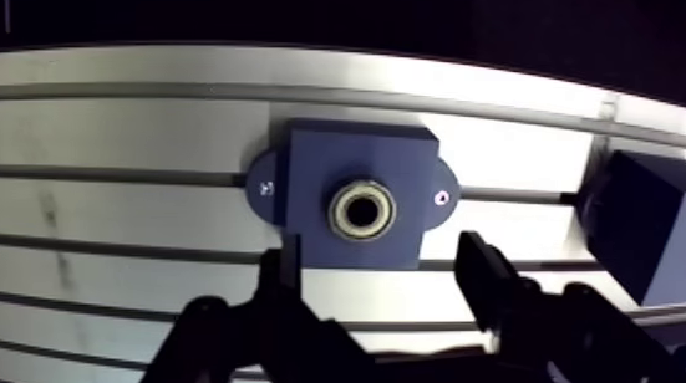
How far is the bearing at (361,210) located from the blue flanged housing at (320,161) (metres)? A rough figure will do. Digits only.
0.03
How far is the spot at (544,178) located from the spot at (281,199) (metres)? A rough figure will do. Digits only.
0.16
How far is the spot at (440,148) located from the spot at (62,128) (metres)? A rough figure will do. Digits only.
0.21
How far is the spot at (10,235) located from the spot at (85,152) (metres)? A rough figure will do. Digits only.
0.10
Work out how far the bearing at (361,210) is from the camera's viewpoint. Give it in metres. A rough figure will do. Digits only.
0.25
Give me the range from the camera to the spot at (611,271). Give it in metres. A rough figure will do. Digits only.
0.27
